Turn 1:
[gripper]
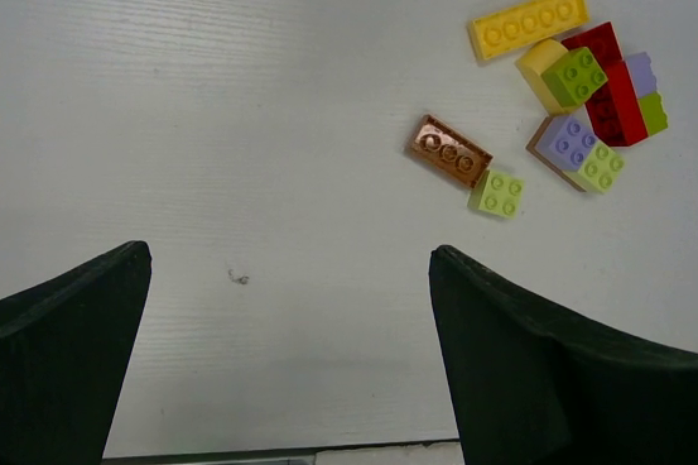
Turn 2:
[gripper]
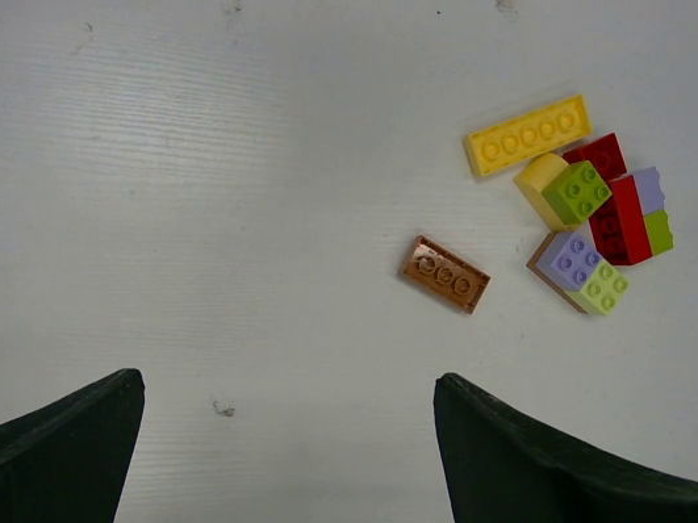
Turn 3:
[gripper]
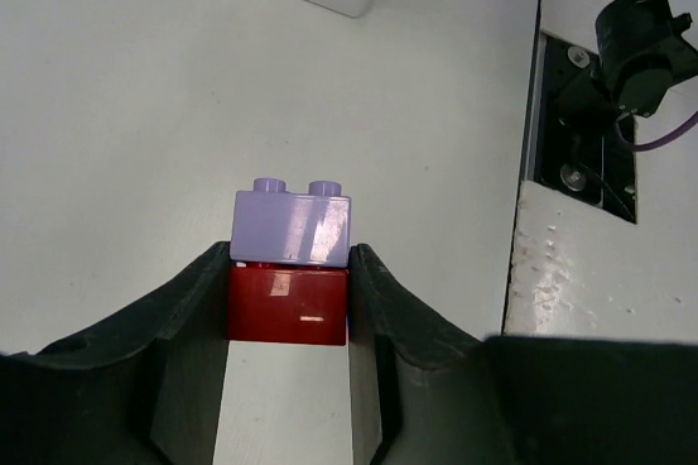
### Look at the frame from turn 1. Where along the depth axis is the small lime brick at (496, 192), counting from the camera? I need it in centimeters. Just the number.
37.5

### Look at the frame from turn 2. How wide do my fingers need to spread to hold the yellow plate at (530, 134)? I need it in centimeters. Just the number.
3.0

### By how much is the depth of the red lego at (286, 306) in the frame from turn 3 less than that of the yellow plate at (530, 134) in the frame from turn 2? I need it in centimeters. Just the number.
24.5

